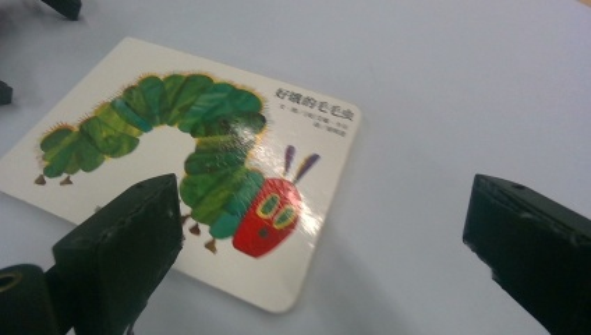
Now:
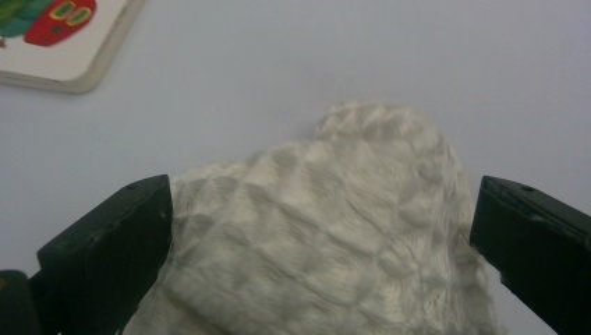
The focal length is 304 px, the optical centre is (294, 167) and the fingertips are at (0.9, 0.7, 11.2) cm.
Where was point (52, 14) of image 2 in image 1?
[258, 211]
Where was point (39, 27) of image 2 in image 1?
[247, 227]
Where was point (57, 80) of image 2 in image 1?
[266, 308]
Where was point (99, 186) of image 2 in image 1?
out of view
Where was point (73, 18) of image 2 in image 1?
[278, 219]
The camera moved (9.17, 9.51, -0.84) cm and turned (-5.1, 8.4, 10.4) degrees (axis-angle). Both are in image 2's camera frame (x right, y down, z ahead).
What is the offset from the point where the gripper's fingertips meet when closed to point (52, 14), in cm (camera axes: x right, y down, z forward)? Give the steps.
In image 1: (258, 211)
Lens distortion: small
With the camera's turn undone = (258, 211) rotated by (5.1, -8.4, -10.4) degrees = (219, 194)
Disparity in y = 194 - 14 = 180 px
Pixels from centre = 194 - 167 = 27 px
Depth = (focal length * move down - pixels from centre * move ahead) / disparity = (304 * 9.51 - 27 * (-0.84)) / 180 = (2891.04 - (-22.68)) / 180 = 2913.72 / 180 = 16.2 cm
Right of the camera ≈ -13.1 cm
Down from the camera ≈ -8.2 cm
Offset = (right, down, depth) - fingertips = (-13.1, -8.2, 16.2) - (0.9, 0.7, 11.2) = (-14.0, -8.9, 5.0) cm
Would closing now pinch that exact spot? no
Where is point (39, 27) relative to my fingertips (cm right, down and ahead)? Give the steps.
In image 1: (247, 227)
Lens distortion: small
With the camera's turn undone = (247, 227) rotated by (5.1, -8.4, -10.4) degrees = (211, 212)
Disparity in y = 212 - 27 = 185 px
Pixels from centre = 212 - 167 = 45 px
Depth = (focal length * move down - pixels from centre * move ahead) / disparity = (304 * 9.51 - 45 * (-0.84)) / 185 = (2891.04 - (-37.8)) / 185 = 2928.84 / 185 = 15.8 cm
Right of the camera = (x - centre x) * depth / focal length = (39 - 294) * 15.8 / 304 = -13.3 cm
Down from the camera = (y - centre y) * depth / focal length = (27 - 167) * 15.8 / 304 = -7.3 cm
Offset = (right, down, depth) - fingertips = (-13.3, -7.3, 15.8) - (0.9, 0.7, 11.2) = (-14.2, -8.0, 4.6) cm
Would closing now pinch that exact spot? no
